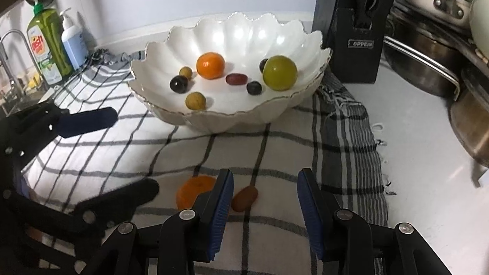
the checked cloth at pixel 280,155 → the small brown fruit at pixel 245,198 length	0.065 m
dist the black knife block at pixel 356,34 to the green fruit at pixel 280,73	0.129 m
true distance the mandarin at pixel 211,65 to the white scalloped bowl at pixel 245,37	0.112 m
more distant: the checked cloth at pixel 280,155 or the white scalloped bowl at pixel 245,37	the white scalloped bowl
